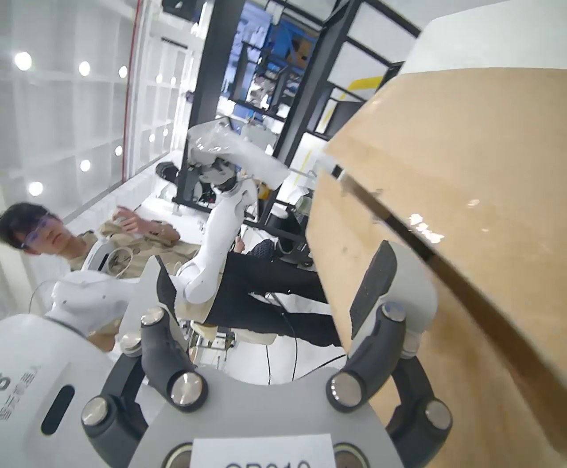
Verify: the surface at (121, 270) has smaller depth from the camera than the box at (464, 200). no
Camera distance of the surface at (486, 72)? About 12.9 cm.
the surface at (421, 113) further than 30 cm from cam no
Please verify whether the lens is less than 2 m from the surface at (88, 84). no
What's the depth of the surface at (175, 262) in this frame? Close to 90.3 cm.
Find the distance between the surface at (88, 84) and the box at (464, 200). That's roughly 538.9 cm.
